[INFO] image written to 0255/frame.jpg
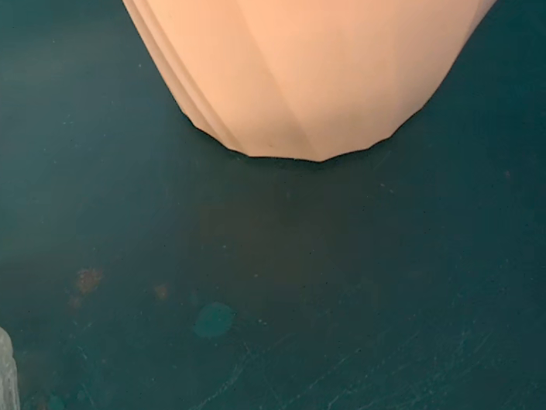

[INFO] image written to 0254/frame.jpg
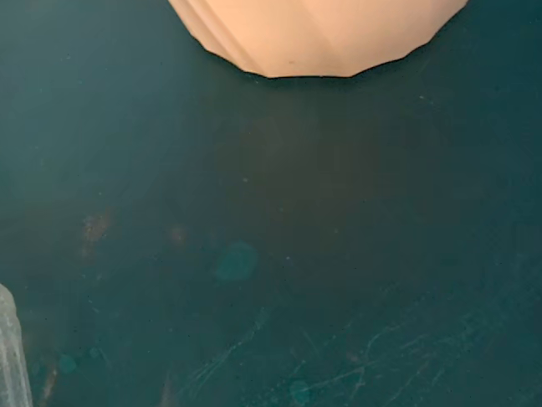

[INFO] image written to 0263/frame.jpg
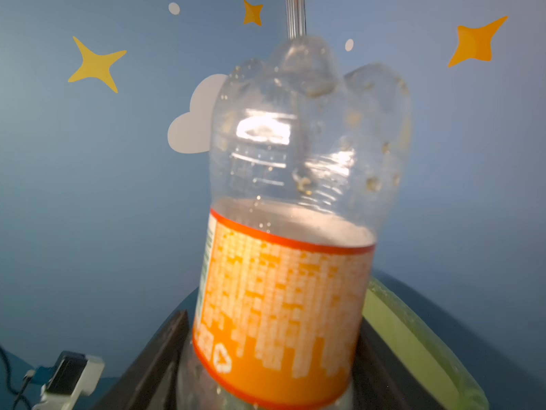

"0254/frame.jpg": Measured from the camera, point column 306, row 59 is 10.1in away.
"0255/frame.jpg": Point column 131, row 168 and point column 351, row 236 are 4.7in apart.
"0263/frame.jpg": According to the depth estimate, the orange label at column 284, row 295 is 2.4in from the camera.
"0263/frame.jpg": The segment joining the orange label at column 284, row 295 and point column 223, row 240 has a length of 0.9in.
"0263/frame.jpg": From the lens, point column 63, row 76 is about 14.6in away.
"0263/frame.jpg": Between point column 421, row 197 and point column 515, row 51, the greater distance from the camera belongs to point column 421, row 197.
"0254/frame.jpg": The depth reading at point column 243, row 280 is 9.9in.
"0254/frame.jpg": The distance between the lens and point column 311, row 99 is 11.0in.
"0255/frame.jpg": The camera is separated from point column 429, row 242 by 11.1in.
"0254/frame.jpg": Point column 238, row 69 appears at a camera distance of 11.3in.
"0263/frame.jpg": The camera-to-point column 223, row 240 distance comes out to 2.6in.
